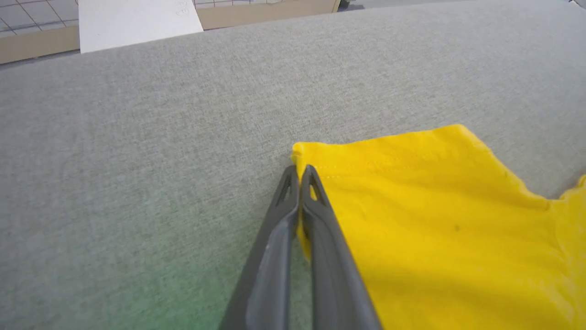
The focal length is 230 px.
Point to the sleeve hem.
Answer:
[334, 157]

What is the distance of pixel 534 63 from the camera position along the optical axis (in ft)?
0.598

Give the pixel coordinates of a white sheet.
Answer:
(132,21)

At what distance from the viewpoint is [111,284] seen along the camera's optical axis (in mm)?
74

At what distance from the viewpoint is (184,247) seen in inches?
3.26

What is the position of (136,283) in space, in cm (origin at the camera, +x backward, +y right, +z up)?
(-7.6, -5.5, -4.5)

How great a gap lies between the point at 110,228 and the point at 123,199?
1.1cm

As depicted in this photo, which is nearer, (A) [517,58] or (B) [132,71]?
(B) [132,71]

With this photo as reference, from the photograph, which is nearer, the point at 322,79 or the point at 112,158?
the point at 112,158

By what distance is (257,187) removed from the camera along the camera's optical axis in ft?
0.317

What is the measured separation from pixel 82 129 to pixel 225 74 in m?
0.072

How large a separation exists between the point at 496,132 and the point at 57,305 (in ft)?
0.748

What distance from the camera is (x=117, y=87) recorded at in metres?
0.110

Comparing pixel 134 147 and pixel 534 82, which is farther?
pixel 534 82

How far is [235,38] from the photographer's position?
5.43 inches

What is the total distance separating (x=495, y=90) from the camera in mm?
153

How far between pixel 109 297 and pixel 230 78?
0.108m

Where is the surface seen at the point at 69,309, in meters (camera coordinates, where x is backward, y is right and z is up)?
(-0.070, -0.075, -0.052)

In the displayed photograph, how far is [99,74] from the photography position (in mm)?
112
